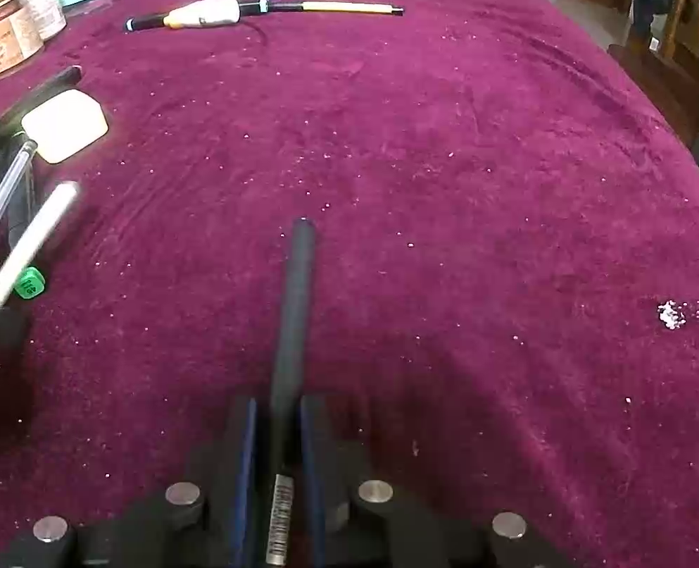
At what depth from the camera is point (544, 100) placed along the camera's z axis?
0.27m

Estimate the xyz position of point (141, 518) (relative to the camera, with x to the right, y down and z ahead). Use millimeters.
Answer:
(-37, 43, 64)

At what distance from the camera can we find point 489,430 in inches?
5.02

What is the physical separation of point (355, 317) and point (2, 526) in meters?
0.15

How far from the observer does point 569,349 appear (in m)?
0.15

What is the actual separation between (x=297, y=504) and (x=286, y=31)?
0.35 m

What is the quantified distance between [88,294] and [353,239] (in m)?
0.11

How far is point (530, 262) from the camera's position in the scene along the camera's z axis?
0.17 meters

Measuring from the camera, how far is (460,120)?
0.776ft

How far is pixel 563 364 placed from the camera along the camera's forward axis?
14.3 cm

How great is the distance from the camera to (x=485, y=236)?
0.18 meters

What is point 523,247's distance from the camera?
17.7 centimetres

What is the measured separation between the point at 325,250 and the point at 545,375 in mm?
96

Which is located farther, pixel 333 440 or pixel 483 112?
pixel 483 112

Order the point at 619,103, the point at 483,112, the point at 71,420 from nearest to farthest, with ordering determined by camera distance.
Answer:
the point at 71,420
the point at 483,112
the point at 619,103

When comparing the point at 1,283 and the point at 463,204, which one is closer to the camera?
the point at 1,283

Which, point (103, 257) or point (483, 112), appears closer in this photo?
point (103, 257)

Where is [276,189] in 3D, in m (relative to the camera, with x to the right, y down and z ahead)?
(-0.032, -0.043, 0.191)

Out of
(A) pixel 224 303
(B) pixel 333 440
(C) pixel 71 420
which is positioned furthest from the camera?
(A) pixel 224 303

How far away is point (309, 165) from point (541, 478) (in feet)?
0.54

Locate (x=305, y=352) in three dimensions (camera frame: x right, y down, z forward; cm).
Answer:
(-1.4, 2.2, 14.0)

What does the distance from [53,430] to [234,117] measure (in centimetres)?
19.0

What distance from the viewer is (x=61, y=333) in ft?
0.46
